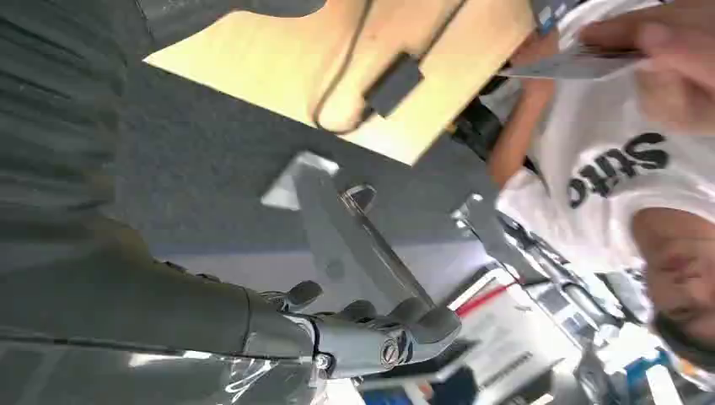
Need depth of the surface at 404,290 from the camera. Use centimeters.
I'd say 139.6 cm.
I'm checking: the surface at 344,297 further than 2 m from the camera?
nope
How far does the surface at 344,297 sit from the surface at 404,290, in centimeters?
Roughly 23.2 cm.
